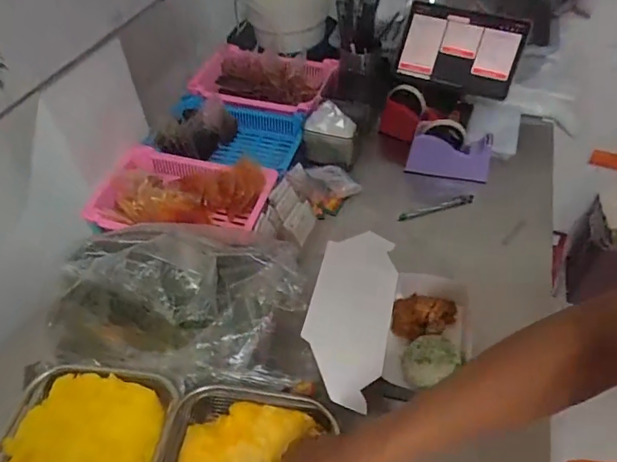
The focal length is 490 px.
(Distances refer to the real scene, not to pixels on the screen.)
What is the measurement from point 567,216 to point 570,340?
136.2 centimetres

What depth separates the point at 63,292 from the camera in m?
0.636

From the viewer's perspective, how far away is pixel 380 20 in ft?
3.605

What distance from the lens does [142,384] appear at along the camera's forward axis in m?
0.656

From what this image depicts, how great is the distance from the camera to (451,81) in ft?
3.427

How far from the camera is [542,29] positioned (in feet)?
3.334

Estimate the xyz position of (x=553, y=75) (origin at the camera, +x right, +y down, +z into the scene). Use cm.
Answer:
(57.8, -36.7, 114.9)

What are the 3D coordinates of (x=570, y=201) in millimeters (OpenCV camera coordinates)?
(844, -96, 1567)

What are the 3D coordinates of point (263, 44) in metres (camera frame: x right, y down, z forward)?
(-0.110, -0.457, 1.195)

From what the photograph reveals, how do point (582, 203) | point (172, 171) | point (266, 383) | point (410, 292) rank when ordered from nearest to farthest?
1. point (266, 383)
2. point (410, 292)
3. point (172, 171)
4. point (582, 203)

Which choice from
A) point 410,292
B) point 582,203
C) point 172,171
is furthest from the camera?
point 582,203

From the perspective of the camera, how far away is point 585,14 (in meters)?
1.055

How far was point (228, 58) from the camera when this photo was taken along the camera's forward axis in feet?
3.663

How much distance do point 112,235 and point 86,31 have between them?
534 mm

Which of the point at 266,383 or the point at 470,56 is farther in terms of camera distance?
the point at 470,56

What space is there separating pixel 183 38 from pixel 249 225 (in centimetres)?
49.0

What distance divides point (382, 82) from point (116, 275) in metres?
0.737

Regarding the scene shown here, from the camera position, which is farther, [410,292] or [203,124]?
[203,124]

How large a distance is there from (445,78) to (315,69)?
0.303 meters

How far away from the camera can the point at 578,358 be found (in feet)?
1.348

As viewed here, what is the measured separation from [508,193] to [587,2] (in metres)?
0.427

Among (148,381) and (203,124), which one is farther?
(203,124)

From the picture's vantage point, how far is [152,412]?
630 mm
